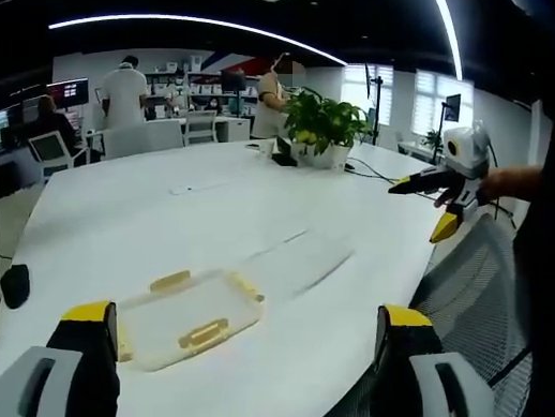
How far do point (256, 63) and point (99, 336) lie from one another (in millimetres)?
7169

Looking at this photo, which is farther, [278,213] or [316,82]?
[316,82]

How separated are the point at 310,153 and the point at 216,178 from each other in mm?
429

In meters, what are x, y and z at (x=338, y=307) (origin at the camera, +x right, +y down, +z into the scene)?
(0.088, 0.137, 0.289)

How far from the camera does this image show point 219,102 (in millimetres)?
5009

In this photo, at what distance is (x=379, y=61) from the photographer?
445.2 centimetres

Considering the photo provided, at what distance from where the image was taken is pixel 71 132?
142.5cm

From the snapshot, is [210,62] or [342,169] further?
[210,62]

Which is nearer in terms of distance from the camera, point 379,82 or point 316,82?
point 379,82

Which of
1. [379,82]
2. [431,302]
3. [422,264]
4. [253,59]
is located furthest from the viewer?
[253,59]

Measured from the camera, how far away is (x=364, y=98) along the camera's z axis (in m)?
5.12

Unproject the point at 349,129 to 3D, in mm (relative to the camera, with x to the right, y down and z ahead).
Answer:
(296, -311, 838)

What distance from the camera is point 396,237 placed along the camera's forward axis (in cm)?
47.7

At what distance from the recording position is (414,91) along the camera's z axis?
13.355 ft

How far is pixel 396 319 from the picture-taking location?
89 millimetres

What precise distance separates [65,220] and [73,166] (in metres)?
1.86

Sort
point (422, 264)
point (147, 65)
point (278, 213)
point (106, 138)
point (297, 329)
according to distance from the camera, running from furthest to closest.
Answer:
point (147, 65), point (106, 138), point (278, 213), point (422, 264), point (297, 329)

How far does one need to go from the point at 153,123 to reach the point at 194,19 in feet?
12.37

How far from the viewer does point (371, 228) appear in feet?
1.65

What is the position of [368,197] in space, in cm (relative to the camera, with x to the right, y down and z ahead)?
(29.1, -3.2, 68.5)

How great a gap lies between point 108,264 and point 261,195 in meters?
0.42

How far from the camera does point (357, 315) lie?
0.905 ft

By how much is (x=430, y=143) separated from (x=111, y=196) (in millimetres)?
3869
